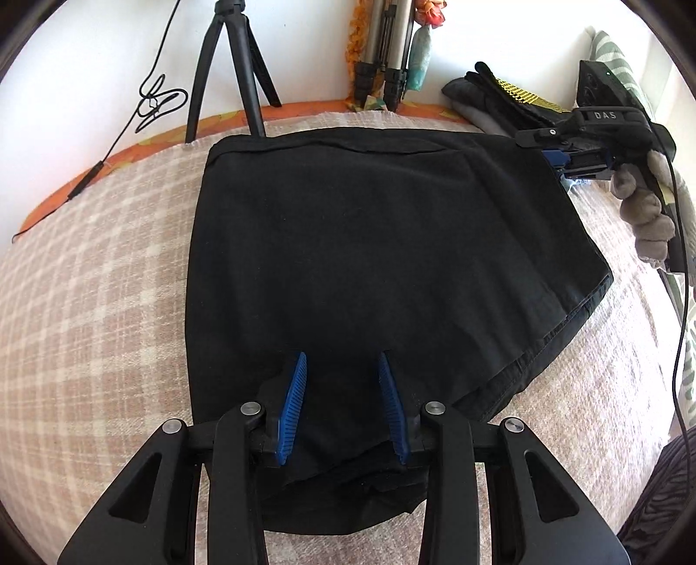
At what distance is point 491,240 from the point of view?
15.4cm

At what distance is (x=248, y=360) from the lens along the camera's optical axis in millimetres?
114

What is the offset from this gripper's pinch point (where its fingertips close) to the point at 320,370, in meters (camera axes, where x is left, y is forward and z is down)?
(0.010, -0.015, 0.002)

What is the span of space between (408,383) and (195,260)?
0.127 metres

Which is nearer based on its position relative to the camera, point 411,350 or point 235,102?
point 411,350

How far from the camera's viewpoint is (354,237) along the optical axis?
0.149 m

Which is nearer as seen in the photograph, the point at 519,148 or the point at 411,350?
the point at 411,350

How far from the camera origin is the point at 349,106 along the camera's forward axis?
0.313 metres

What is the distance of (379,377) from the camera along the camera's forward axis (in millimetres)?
112

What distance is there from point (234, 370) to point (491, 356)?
4.98 inches

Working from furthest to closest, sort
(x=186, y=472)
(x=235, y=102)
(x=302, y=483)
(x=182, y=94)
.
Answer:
(x=235, y=102), (x=182, y=94), (x=302, y=483), (x=186, y=472)

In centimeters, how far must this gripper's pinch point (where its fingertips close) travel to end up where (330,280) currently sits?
3.9

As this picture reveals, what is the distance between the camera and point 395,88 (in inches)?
10.23

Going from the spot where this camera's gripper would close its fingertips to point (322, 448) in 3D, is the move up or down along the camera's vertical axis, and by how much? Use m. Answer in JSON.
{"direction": "down", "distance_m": 0.033}

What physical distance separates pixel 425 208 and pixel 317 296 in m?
0.090

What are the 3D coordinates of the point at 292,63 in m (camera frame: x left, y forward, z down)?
(0.070, 0.266, -0.308)

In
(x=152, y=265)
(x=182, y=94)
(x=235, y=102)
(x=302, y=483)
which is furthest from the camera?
(x=235, y=102)

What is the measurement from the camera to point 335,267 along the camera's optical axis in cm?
13.9

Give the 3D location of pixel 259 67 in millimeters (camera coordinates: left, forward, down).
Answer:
(102, 234, -271)

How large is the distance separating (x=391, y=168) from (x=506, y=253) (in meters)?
0.099

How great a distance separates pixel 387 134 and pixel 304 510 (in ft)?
0.885

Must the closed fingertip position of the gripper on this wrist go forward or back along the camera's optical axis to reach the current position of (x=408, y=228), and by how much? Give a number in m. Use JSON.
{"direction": "forward", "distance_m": 0.023}

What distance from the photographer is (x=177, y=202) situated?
185mm

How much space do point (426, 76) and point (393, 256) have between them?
1.317ft

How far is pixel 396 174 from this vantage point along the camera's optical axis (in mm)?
173

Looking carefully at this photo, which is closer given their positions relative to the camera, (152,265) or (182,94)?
(152,265)

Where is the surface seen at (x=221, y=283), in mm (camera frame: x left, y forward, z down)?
(63, 130, -2)
